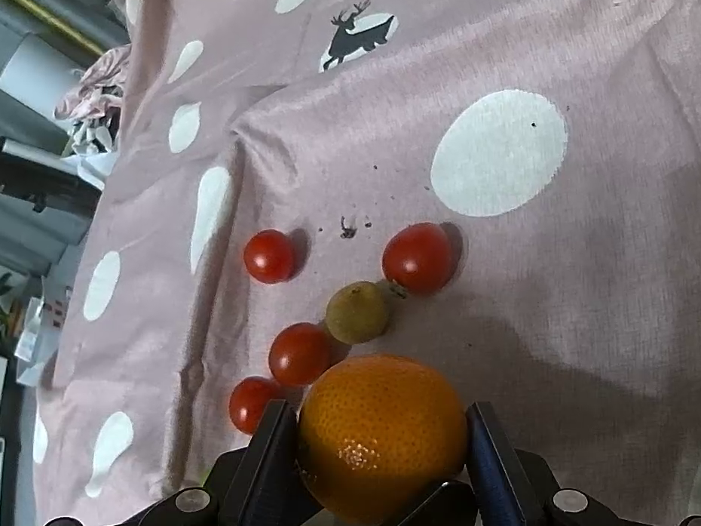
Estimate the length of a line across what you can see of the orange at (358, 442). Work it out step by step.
Real span ≈ 4.2 cm
Opposite edges: (302, 478), (450, 385)
Apparent span = √((450 - 302)² + (478 - 385)²) = 175 px
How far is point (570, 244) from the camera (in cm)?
16.4
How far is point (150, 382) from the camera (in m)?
0.285
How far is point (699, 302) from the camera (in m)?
0.121
